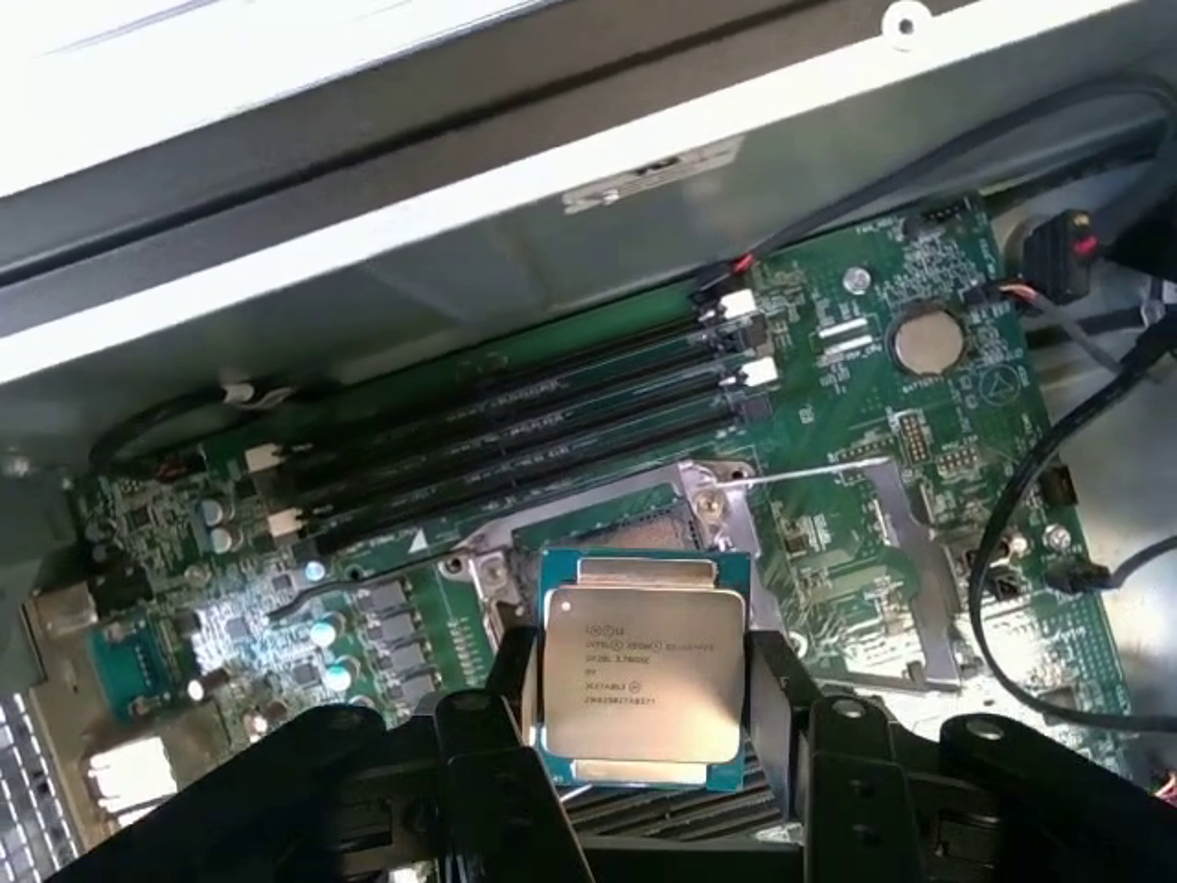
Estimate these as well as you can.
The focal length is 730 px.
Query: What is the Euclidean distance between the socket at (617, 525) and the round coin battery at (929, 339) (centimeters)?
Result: ~11.0 cm
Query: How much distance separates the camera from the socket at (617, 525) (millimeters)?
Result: ~225 mm
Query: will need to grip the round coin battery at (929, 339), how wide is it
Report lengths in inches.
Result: ~0.9 in
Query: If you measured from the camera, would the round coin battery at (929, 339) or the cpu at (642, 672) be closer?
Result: the cpu
